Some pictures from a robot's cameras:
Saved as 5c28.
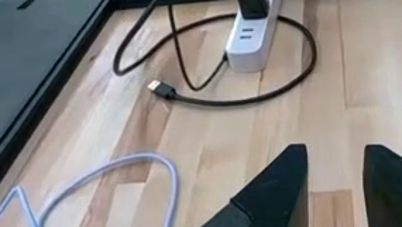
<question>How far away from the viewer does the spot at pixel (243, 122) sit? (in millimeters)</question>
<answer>467 millimetres</answer>
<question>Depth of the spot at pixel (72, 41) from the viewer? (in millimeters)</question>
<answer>639 millimetres</answer>
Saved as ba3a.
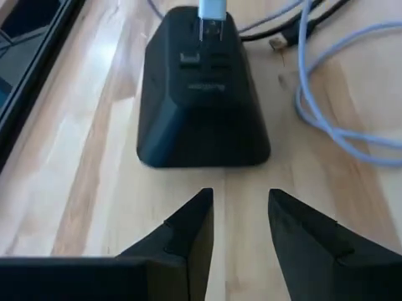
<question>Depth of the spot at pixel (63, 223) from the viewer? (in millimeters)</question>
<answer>219 millimetres</answer>
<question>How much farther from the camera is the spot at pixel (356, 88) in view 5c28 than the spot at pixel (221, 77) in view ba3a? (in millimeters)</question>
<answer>306 millimetres</answer>
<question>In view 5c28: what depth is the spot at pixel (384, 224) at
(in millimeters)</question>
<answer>84 millimetres</answer>
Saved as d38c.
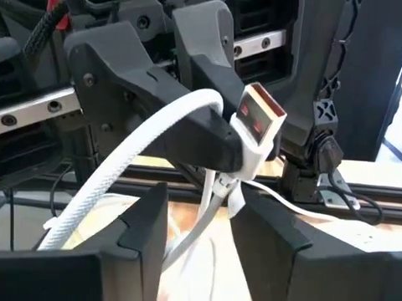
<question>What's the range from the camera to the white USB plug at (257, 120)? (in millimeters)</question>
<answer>71 millimetres</answer>
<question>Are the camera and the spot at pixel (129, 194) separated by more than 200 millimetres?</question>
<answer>yes</answer>
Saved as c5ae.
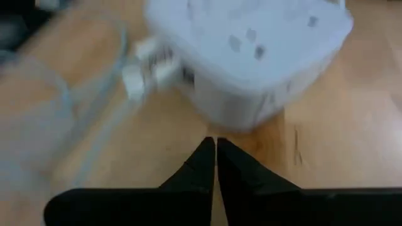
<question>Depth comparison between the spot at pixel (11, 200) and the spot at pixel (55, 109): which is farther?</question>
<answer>the spot at pixel (55, 109)</answer>
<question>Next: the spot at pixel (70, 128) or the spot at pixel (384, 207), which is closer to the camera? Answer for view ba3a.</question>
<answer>the spot at pixel (384, 207)</answer>
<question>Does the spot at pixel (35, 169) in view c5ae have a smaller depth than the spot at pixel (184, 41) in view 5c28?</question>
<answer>yes</answer>
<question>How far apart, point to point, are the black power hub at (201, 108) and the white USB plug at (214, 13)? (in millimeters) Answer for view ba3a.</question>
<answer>59 millimetres</answer>
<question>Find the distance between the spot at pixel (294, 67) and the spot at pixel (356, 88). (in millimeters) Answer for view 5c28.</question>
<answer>80 millimetres</answer>
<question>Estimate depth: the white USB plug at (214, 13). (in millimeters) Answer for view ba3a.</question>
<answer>157 millimetres</answer>
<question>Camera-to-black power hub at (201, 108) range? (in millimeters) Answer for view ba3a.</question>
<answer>146 millimetres</answer>
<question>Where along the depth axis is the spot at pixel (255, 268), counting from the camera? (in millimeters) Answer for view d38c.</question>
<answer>81 millimetres</answer>
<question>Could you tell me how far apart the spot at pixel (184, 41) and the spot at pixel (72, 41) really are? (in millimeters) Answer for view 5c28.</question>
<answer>147 millimetres</answer>
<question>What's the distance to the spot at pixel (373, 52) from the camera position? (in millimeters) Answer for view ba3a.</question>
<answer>196 millimetres</answer>
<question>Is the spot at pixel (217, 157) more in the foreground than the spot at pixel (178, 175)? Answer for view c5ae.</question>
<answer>no</answer>
